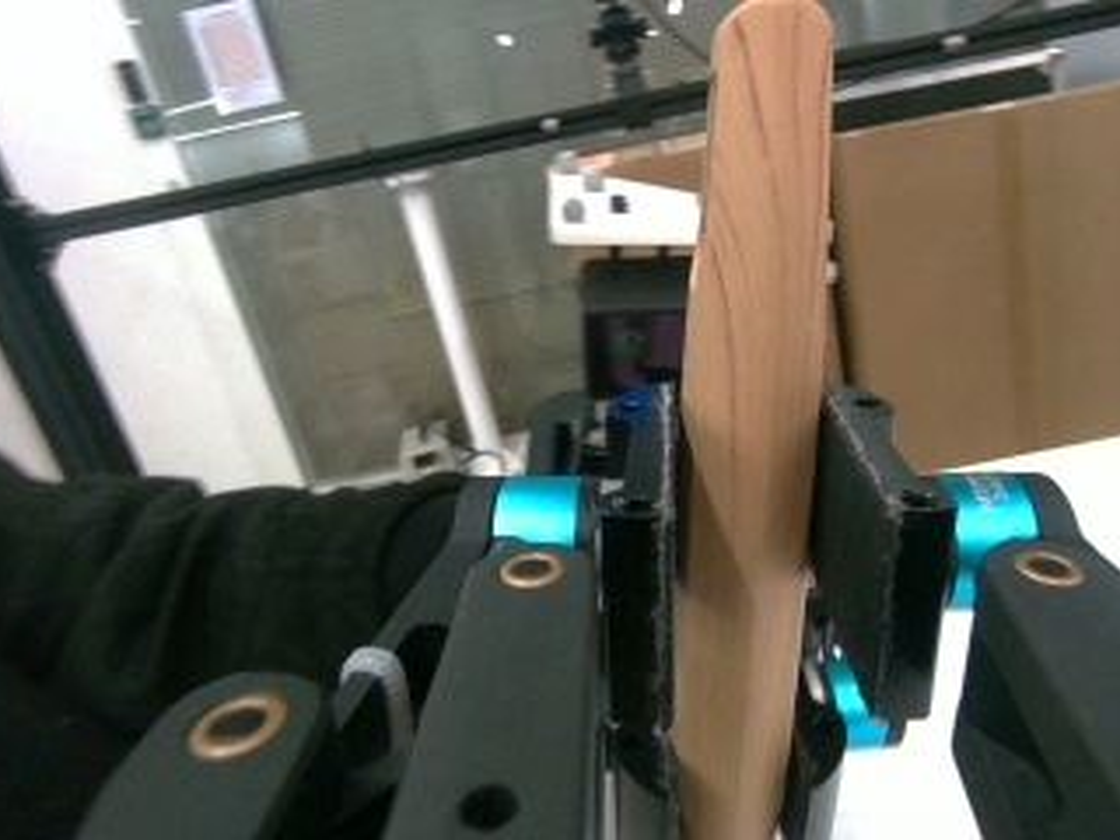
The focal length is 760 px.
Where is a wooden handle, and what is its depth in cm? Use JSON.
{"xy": [754, 323], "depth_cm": 8.9}
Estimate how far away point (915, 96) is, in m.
1.927
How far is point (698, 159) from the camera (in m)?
1.792
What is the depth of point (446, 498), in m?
0.343
